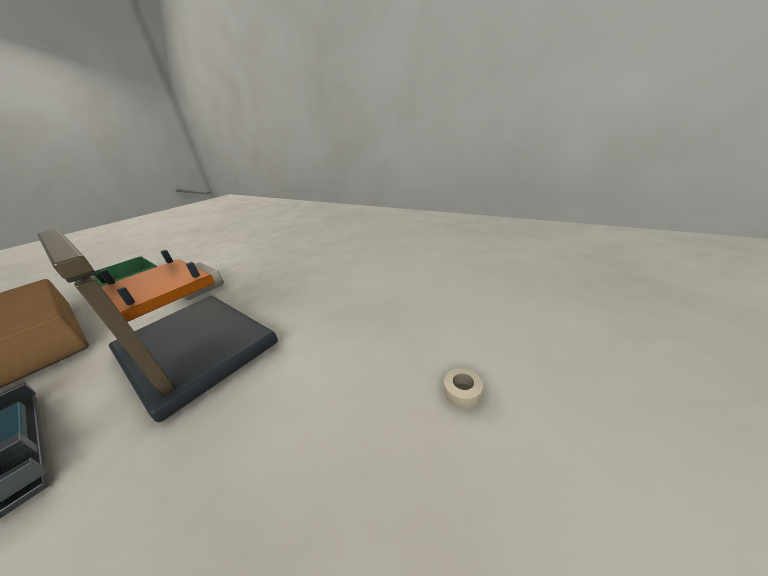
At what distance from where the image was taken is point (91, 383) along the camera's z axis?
37.7 cm

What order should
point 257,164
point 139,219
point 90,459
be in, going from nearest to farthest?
point 90,459
point 139,219
point 257,164

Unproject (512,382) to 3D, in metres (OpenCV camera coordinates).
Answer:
(0.143, 0.105, 0.303)

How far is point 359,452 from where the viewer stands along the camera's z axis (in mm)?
256

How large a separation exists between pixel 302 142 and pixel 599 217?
1.413 meters

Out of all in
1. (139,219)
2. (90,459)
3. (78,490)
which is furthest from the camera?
(139,219)

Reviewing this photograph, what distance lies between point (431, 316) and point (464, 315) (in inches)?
1.95

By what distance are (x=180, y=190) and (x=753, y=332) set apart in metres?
2.932

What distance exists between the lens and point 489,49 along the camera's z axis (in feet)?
2.714

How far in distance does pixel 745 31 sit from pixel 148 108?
9.854 feet

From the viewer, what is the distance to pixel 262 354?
390mm

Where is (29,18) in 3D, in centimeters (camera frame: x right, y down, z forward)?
(-202.7, -154.1, 155.9)

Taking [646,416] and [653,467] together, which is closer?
[653,467]

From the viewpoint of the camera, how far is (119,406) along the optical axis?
0.336 m

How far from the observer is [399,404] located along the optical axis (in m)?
0.295

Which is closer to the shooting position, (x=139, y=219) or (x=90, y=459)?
(x=90, y=459)

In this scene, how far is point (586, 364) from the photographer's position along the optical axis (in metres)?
0.313

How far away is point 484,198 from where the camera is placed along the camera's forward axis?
104.0 centimetres

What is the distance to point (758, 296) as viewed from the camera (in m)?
0.379

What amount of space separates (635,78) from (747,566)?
0.953 m

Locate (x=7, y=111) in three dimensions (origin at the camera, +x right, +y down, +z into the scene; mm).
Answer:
(-2172, -1018, 1573)

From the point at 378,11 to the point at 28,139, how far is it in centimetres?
224.1

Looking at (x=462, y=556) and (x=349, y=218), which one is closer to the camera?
(x=462, y=556)
